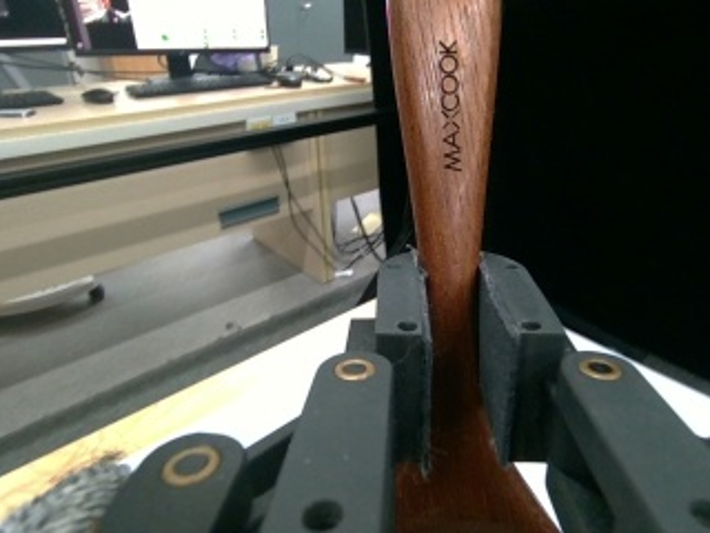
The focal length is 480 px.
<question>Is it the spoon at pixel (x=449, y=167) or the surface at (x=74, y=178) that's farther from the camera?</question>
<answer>My answer is the surface at (x=74, y=178).</answer>
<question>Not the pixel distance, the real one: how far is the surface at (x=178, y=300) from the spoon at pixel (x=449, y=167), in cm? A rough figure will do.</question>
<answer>~193 cm</answer>
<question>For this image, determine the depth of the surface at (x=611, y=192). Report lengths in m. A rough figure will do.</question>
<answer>Roughly 0.68 m from the viewpoint.</answer>
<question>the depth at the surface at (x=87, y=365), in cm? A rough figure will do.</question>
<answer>Approximately 158 cm.</answer>
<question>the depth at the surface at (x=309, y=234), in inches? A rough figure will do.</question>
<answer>It's roughly 73 in from the lens.</answer>
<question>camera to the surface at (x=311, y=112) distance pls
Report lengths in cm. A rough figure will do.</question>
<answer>Roughly 148 cm.</answer>
